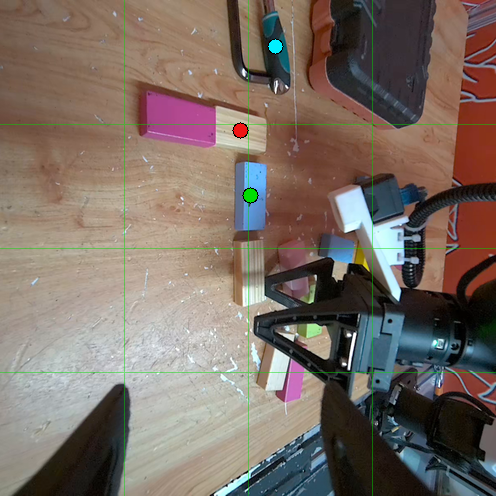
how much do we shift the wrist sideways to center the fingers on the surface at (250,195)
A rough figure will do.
24 mm to the right
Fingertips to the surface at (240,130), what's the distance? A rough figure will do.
about 210 mm
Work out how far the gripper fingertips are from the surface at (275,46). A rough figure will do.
about 279 mm
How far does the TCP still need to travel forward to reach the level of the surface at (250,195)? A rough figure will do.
about 189 mm
